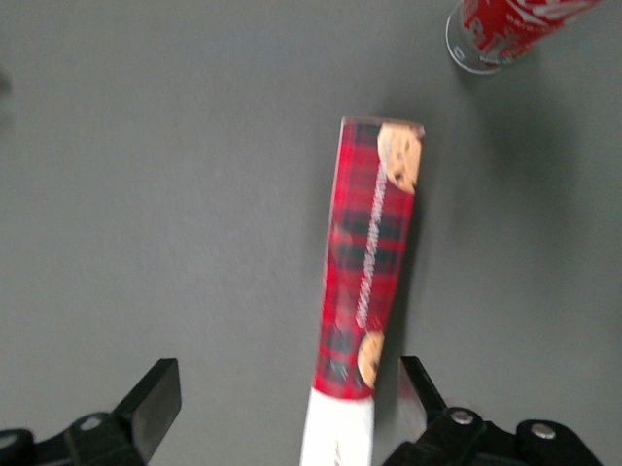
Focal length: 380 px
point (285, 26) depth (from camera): 254mm
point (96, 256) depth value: 291mm
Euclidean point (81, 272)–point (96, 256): 19mm
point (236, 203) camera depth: 277mm
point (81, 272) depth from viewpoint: 294mm
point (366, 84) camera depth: 257mm
